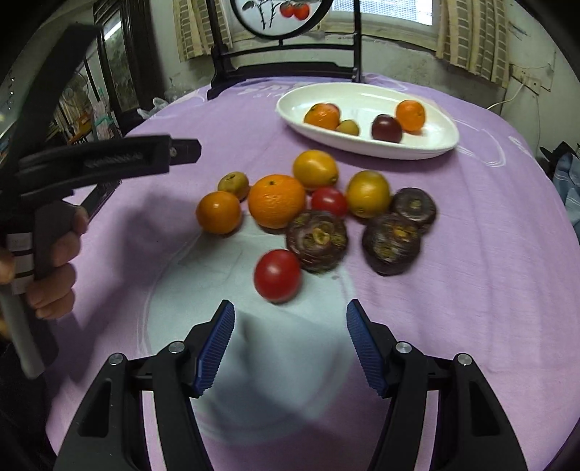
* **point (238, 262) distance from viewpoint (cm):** 16
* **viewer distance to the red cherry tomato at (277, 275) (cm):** 13
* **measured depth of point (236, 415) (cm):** 10
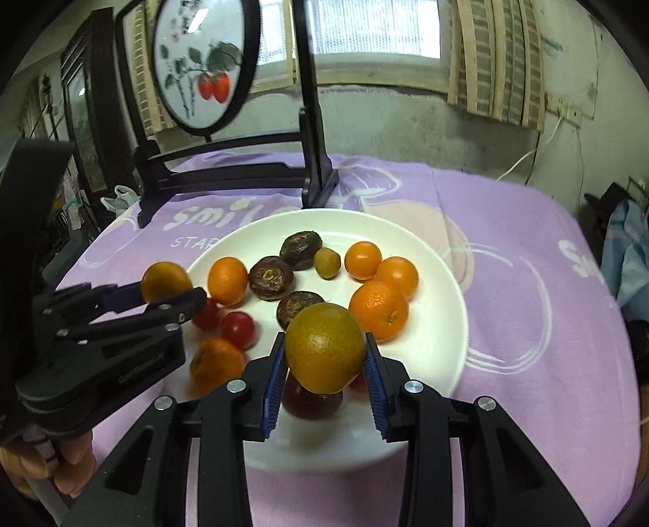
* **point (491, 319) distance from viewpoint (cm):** 19
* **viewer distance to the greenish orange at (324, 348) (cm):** 10
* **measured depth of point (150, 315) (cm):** 10
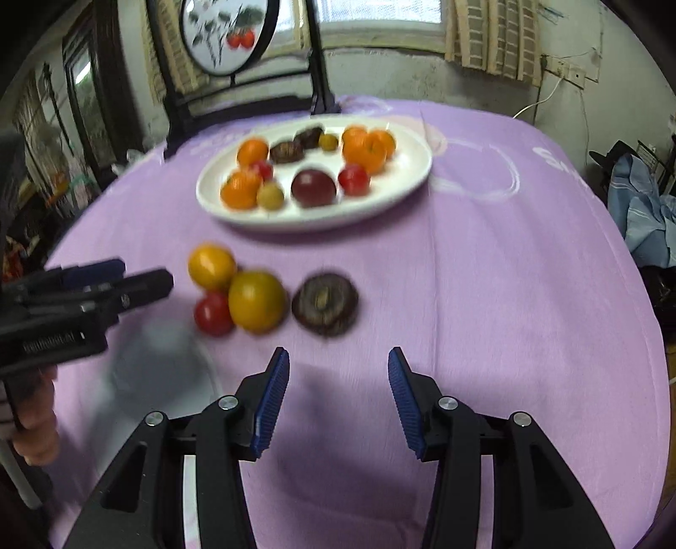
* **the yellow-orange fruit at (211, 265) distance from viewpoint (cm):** 16
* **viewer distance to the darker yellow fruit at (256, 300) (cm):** 15
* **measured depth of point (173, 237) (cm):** 24
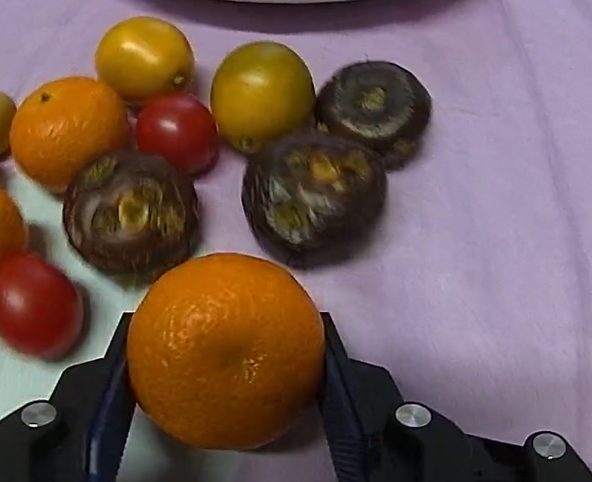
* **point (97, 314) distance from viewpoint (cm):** 14
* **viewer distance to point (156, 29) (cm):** 16
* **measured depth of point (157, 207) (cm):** 14
